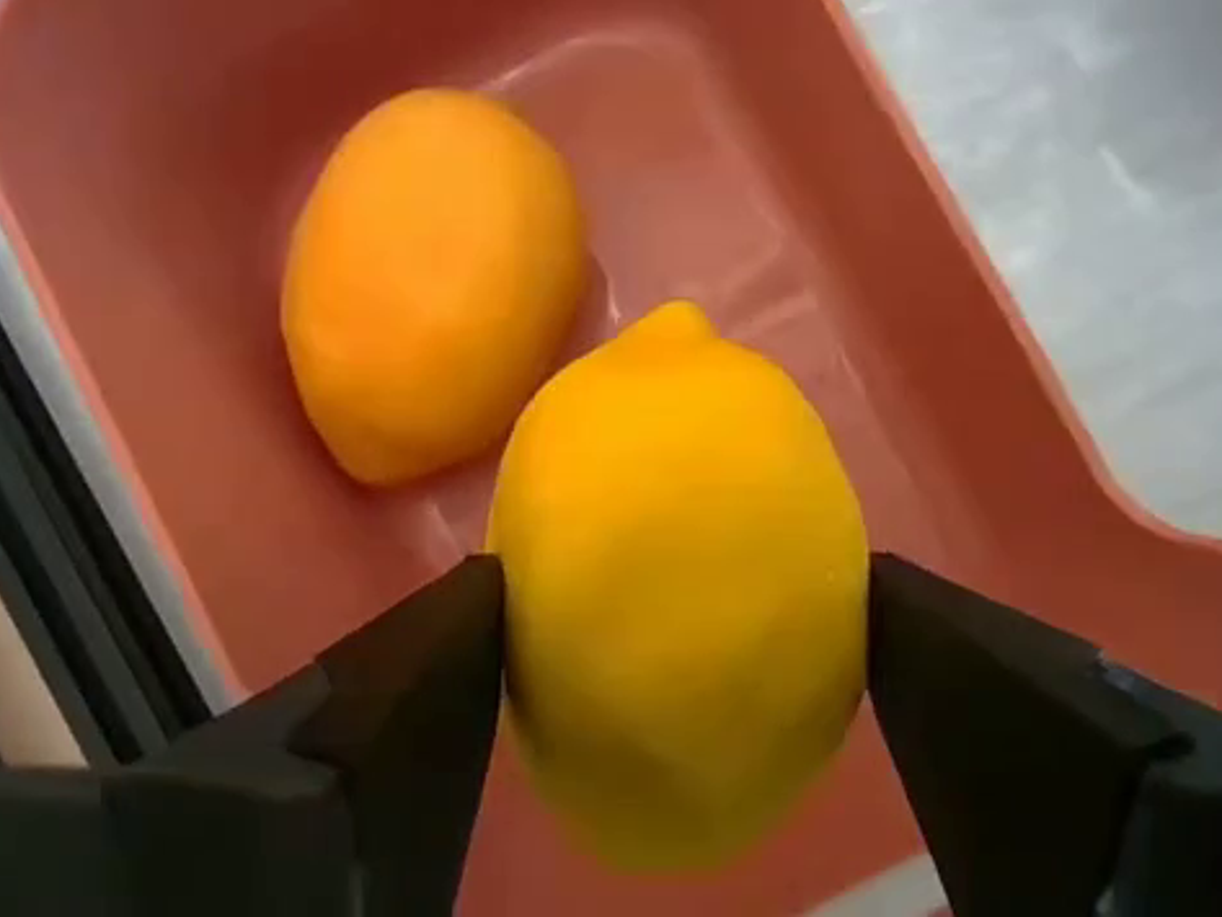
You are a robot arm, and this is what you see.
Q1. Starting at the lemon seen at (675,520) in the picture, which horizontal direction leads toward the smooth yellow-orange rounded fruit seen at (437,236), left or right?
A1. left

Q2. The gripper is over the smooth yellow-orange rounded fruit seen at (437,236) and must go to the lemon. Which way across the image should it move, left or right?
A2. right

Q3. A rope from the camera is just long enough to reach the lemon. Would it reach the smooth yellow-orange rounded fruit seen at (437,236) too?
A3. no

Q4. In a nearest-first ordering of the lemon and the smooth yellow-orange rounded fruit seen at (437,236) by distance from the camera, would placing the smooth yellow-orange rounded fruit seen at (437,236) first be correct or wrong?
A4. wrong

